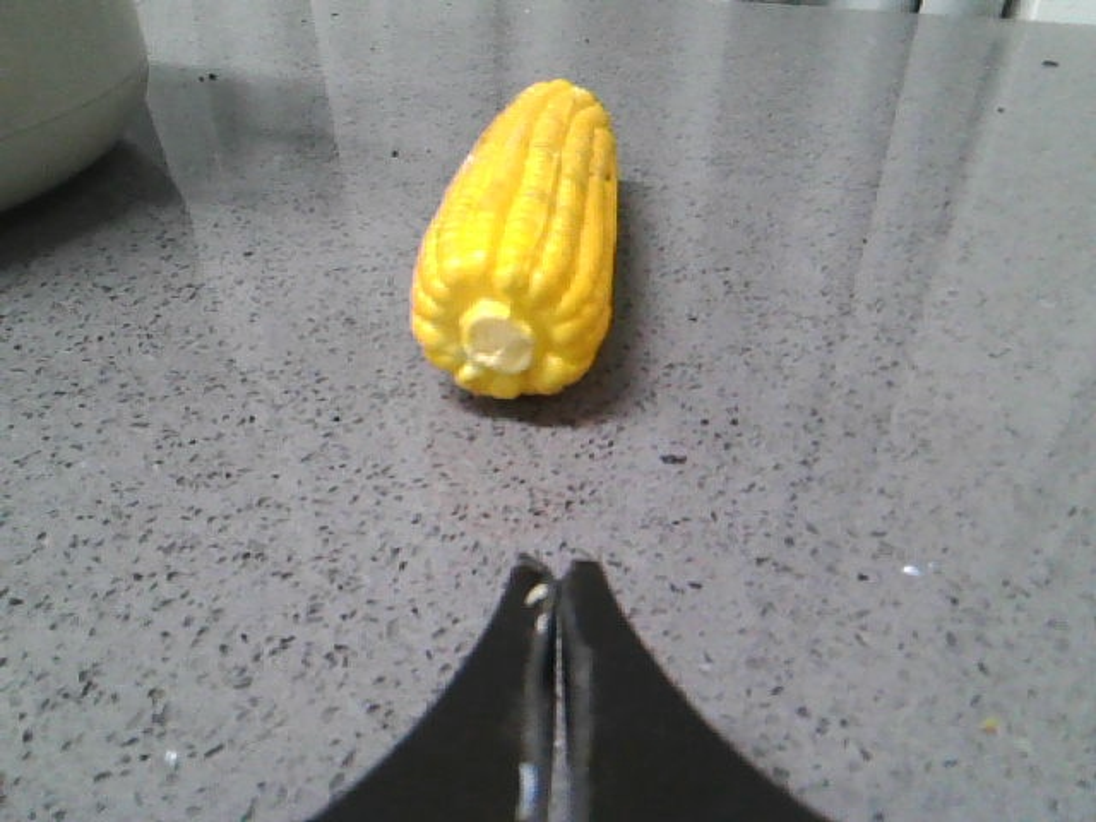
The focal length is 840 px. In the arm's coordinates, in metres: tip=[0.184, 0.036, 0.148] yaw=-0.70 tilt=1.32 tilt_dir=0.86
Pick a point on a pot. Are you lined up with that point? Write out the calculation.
Pot: at (60, 77)
Spot straight below the gripper: (559, 783)
Gap right in the picture ≈ -0.158 m
Gap up in the picture ≈ 0.213 m
Picture right, in the arm's axes = (cos(yaw), sin(yaw)) = (cos(-0.70), sin(-0.70)) = (0.765, -0.644)
Picture up, in the arm's axes = (-sin(yaw), cos(yaw)) = (0.644, 0.765)
Move = gap right × picture right + gap up × picture up = -0.158 × (0.765, -0.644) + 0.213 × (0.644, 0.765) = (0.016, 0.265) m
New position = tip + move = (0.184, 0.036) + (0.016, 0.265) = (0.200, 0.301) m
Distance to move = √(0.016² + 0.265²) = 0.265 m
Lined up (within 0.02 m)? 0.265 ≥ 0.02, so no
